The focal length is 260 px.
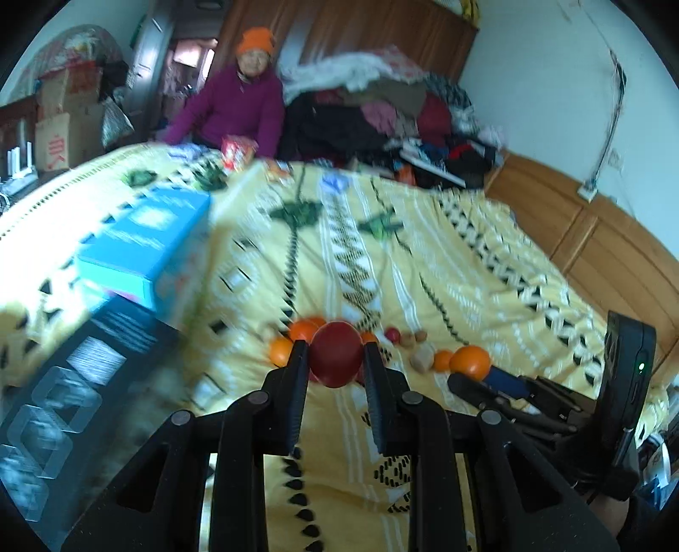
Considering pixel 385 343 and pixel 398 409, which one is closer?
pixel 398 409

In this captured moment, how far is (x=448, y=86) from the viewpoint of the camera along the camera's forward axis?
136.5 centimetres

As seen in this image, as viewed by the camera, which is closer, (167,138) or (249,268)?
(249,268)

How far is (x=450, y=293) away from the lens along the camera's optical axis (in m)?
0.562

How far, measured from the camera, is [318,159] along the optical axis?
1327 mm

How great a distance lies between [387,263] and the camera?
1.939ft

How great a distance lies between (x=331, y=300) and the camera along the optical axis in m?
0.421

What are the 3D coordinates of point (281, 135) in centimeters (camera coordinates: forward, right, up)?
(120.2, -30.1, 78.4)

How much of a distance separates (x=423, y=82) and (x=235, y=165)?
1.409 m

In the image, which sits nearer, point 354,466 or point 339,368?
point 339,368

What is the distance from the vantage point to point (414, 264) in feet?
2.059

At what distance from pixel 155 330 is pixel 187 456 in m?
0.126

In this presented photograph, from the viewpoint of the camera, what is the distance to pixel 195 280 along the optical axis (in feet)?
0.902

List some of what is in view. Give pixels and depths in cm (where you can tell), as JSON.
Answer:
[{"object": "dark red apple", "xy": [336, 354], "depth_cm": 11.2}, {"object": "blue carton", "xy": [149, 242], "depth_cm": 16.9}, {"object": "yellow patterned bedspread", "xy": [424, 272], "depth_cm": 61.2}, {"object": "black box", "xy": [63, 382]}, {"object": "pale cube", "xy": [422, 359], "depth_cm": 35.8}]

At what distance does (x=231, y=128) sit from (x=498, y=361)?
1400mm

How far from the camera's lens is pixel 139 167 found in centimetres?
60.0

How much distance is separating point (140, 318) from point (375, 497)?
0.252 meters

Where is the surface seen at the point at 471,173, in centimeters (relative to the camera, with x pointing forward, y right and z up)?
(125.8, 75.6, 62.7)
